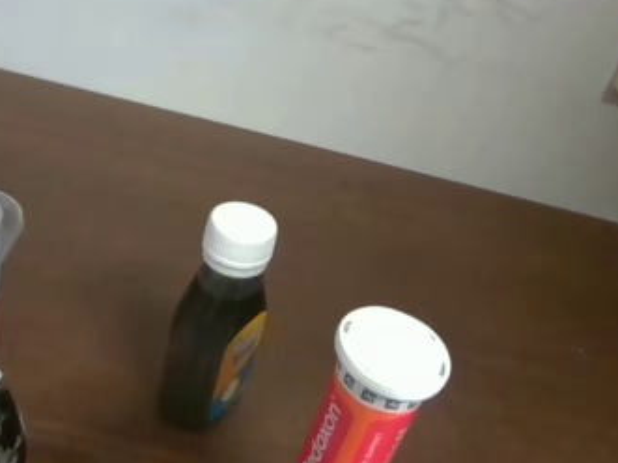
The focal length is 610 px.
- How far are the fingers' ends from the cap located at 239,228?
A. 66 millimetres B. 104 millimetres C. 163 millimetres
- C
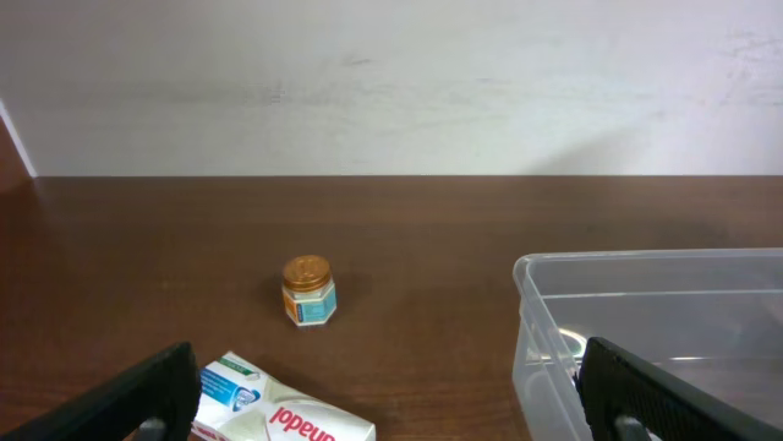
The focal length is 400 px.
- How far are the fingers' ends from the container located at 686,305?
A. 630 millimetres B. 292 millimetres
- B
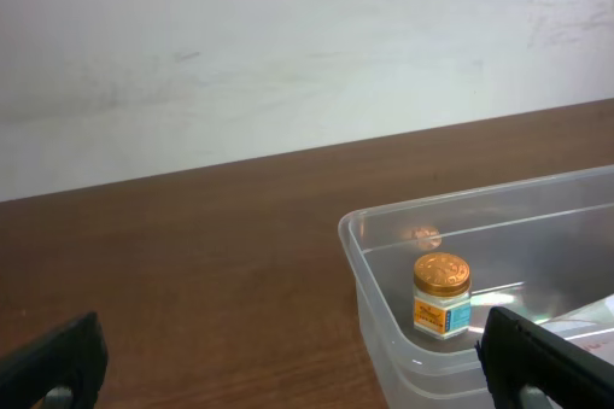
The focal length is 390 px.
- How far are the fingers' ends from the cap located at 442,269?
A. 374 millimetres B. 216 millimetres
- B
